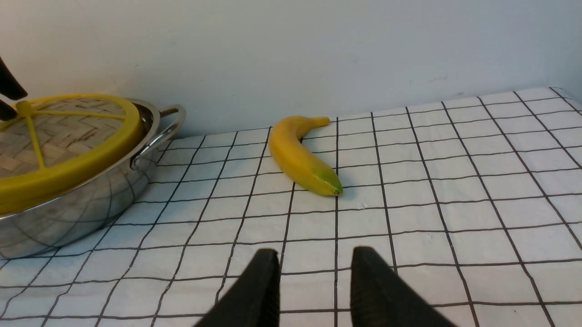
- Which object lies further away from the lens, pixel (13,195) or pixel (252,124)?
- Pixel (252,124)
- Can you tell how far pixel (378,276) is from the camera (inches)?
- 3.8 in
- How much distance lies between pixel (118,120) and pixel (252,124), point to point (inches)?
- 7.1 in
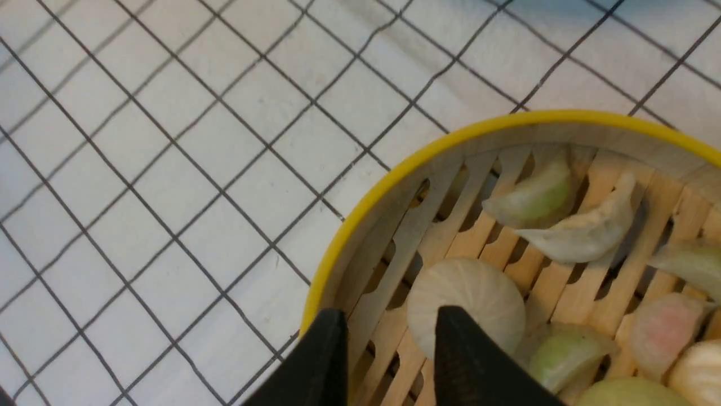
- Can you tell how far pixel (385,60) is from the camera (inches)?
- 11.7 in
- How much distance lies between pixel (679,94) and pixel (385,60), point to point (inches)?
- 6.2 in
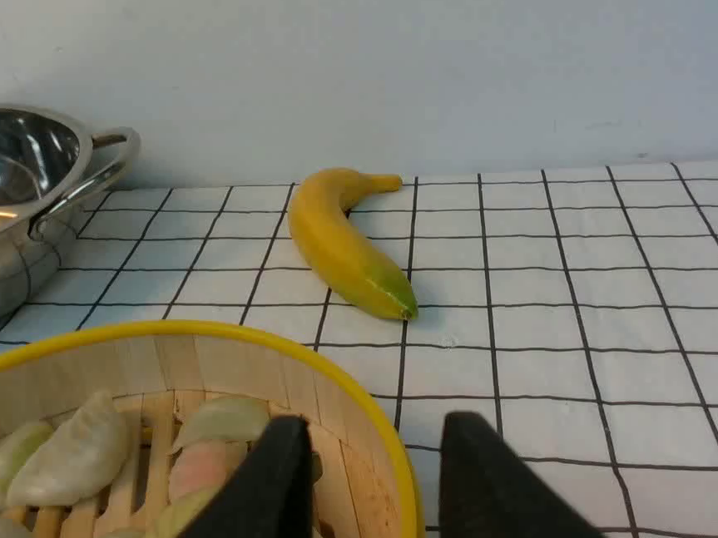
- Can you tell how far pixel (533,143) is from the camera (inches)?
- 21.7 in
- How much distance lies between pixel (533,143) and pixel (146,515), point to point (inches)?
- 15.0 in
